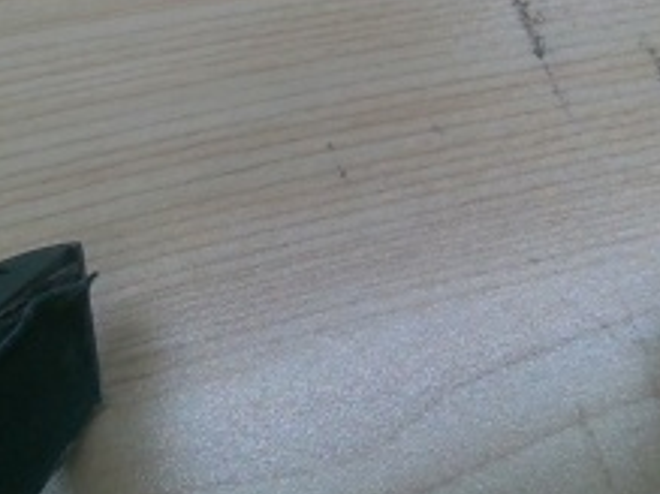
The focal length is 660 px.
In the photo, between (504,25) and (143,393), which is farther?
(504,25)

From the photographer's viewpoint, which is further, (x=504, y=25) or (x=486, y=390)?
(x=504, y=25)

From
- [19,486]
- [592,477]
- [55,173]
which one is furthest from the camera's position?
[55,173]

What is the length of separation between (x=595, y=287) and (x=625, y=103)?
3.8 centimetres

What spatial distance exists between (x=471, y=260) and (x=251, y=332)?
3.7 cm

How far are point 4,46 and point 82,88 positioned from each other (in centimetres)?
2.0

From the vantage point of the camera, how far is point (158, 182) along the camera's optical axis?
0.113 m

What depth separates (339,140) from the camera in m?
0.115

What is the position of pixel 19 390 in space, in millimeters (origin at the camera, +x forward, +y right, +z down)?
(69, -32, 15)

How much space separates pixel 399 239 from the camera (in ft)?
0.351

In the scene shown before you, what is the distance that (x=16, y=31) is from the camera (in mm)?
128

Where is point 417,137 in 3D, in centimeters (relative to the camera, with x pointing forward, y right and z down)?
(11.5, 1.6, -2.0)

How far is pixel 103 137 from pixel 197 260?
1.21 inches

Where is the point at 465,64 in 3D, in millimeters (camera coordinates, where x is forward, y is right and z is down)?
(122, 26, -34)

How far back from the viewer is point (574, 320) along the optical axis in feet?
0.329

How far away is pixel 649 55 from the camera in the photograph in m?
0.122

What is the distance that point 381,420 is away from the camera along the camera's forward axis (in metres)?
0.095

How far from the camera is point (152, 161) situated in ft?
0.376

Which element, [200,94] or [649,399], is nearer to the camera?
[649,399]

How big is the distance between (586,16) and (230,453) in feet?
0.341

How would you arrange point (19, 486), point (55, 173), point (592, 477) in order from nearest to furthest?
1. point (19, 486)
2. point (592, 477)
3. point (55, 173)

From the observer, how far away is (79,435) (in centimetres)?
9.5

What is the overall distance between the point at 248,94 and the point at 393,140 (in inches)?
1.11
